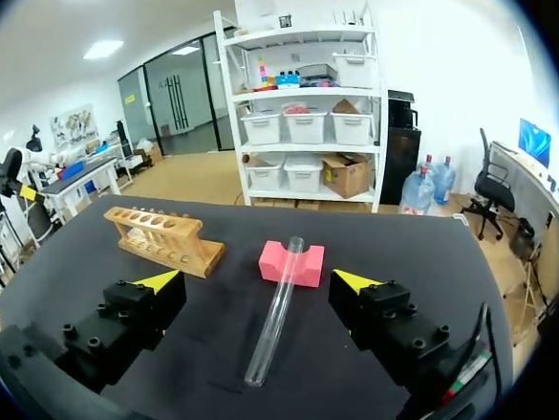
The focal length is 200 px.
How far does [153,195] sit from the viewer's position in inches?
88.01

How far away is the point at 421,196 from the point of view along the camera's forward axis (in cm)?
118.6

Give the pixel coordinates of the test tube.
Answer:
[274, 310]

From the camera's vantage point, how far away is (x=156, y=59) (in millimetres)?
2530

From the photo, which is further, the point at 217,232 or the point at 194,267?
the point at 217,232

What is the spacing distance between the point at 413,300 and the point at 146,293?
288 mm

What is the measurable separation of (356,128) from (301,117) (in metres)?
0.388

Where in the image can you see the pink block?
(310,266)

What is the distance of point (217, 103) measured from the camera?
9.712ft

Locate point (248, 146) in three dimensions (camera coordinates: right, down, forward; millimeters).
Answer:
(-233, -487, 1496)

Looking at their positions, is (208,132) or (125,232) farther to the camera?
(208,132)

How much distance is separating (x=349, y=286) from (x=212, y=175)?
266.0cm

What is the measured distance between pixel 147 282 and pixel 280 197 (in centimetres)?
161.2

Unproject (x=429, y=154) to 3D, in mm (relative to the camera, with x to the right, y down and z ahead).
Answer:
(1478, -517, 1520)

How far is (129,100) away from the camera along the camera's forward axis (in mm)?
3096

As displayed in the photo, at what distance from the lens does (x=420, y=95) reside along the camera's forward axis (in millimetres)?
1280

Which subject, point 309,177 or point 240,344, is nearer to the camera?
point 240,344

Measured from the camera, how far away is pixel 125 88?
294.1 cm

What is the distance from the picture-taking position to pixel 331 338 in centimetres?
19.0
